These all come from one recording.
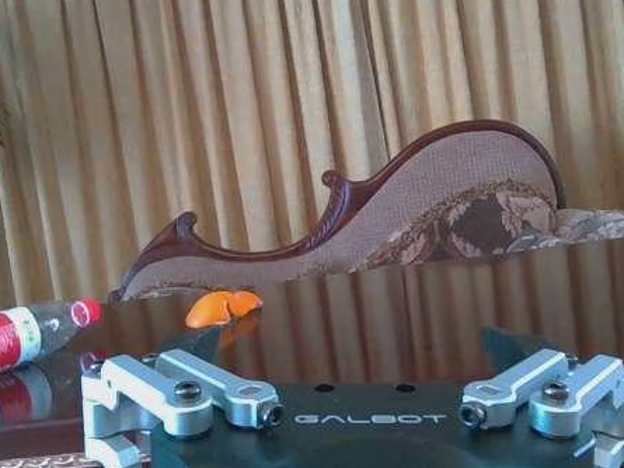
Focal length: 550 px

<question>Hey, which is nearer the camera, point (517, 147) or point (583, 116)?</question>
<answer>point (517, 147)</answer>
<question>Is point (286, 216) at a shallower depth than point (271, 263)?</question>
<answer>Nope.</answer>
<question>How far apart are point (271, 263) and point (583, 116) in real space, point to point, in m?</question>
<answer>1.57</answer>
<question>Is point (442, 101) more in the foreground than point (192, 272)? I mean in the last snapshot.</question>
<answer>Nope.</answer>
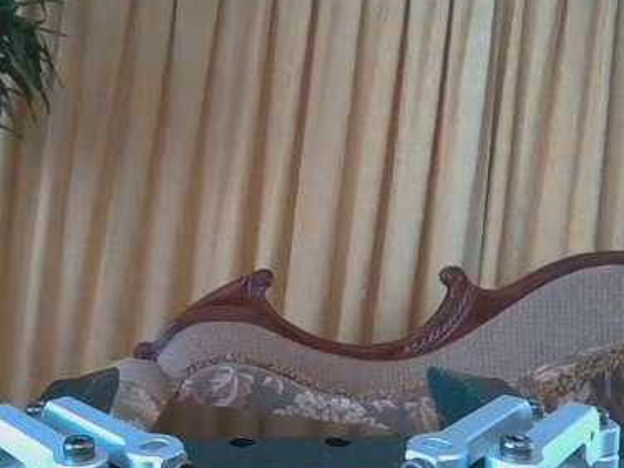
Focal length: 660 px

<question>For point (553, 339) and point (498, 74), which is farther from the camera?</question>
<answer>point (498, 74)</answer>
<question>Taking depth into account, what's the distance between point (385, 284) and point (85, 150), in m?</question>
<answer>1.24</answer>
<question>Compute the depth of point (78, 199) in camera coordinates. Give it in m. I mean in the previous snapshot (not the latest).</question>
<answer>2.66</answer>
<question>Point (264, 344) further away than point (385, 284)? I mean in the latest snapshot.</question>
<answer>Nope.</answer>
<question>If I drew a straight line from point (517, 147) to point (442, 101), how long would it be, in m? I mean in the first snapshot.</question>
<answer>0.67</answer>
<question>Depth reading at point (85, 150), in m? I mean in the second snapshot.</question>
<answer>2.40</answer>
